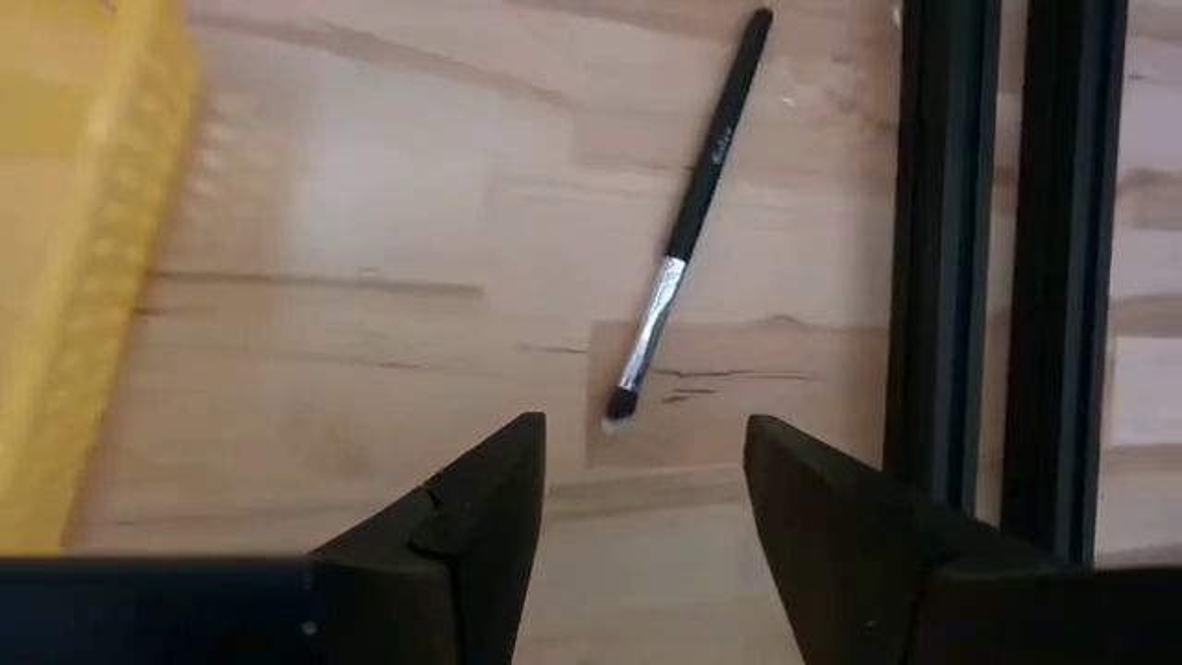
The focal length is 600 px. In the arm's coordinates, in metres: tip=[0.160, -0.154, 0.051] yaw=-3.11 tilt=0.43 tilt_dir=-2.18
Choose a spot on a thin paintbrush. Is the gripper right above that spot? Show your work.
Thin paintbrush: at (684, 241)
Where the gripper would land: (564, 394)
Offset right in the image ~ 0.034 m
Offset up in the image ~ 0.046 m
Image right, in the arm's axes = (cos(yaw), sin(yaw)) = (cos(-3.11), sin(-3.11)) = (-1.000, -0.032)
Image up, in the arm's axes = (-sin(yaw), cos(yaw)) = (0.032, -1.000)
Move = offset right * image right + offset up * image up = 0.034 * (-1.000, -0.032) + 0.046 * (0.032, -1.000) = (-0.033, -0.047) m
New position = tip + move = (0.160, -0.154) + (-0.033, -0.047) = (0.127, -0.201) m
Distance to move = sqrt((-0.033)**2 + (-0.047)**2) = 0.057 m
Lined up (within 0.02 m)? 0.057 >= 0.02, so no
